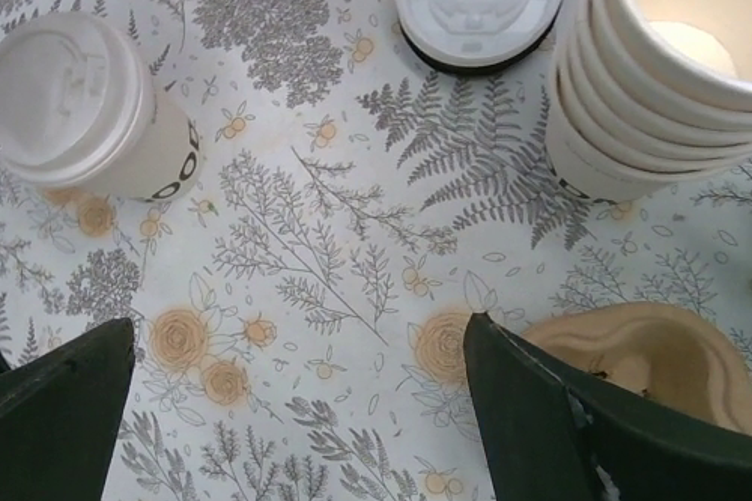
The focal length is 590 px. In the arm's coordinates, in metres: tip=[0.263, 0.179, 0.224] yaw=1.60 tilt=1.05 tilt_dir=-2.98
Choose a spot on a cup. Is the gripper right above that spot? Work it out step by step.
Cup: at (74, 113)
Where the gripper would land: (385, 346)
Gap right in the image ~ -0.129 m
Gap up in the image ~ 0.105 m
Image right, in the arm's axes = (cos(yaw), sin(yaw)) = (cos(1.60), sin(1.60)) = (-0.029, 1.000)
Image up, in the arm's axes = (-sin(yaw), cos(yaw)) = (-1.000, -0.029)
Move = gap right * image right + gap up * image up = -0.129 * (-0.029, 1.000) + 0.105 * (-1.000, -0.029) = (-0.101, -0.132) m
Target = tip + move = (0.263, 0.179) + (-0.101, -0.132) = (0.162, 0.047) m
Distance to move = sqrt((-0.101)**2 + (-0.132)**2) = 0.166 m
Lined up (within 0.02 m)? 0.166 >= 0.02, so no
